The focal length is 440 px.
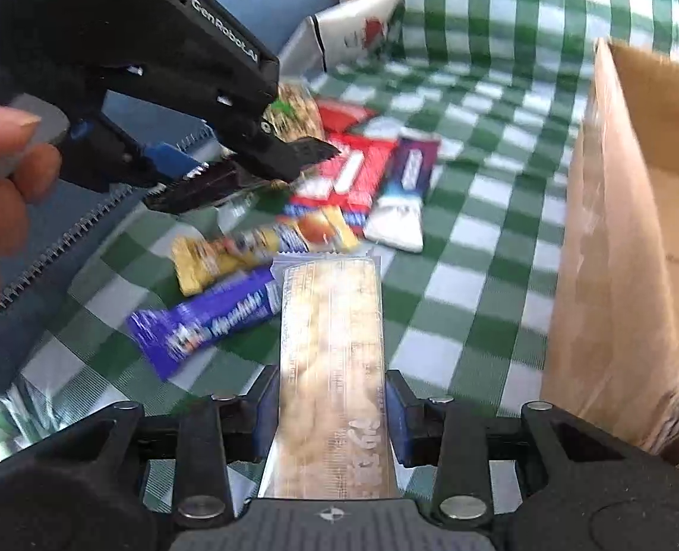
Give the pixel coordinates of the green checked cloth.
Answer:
(486, 209)

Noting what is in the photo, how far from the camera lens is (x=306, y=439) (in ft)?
0.387

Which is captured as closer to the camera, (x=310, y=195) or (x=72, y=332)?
(x=72, y=332)

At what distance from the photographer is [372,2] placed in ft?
1.413

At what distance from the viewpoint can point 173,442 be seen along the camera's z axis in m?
0.081

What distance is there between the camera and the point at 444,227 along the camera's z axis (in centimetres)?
31.3

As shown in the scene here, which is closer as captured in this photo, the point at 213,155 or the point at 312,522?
the point at 312,522

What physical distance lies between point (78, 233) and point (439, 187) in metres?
0.276

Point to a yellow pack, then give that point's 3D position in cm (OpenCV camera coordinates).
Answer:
[243, 250], at (-5.9, -1.5, 26.8)

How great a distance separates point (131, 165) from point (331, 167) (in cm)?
19.0

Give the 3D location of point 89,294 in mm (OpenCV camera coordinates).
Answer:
(-156, 12, 247)

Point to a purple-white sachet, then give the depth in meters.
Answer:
(406, 197), 0.333 meters

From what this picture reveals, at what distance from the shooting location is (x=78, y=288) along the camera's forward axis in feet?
0.818

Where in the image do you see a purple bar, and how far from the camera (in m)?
[207,328], 0.230 m

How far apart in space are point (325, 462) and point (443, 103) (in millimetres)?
404

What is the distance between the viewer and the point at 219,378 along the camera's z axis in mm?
225

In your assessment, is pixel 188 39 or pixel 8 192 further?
pixel 188 39

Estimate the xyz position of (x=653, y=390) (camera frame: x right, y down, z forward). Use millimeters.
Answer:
(70, 26, 78)

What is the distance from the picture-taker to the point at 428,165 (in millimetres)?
362

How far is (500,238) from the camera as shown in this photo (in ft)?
0.997

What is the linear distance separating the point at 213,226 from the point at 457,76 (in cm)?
39.2
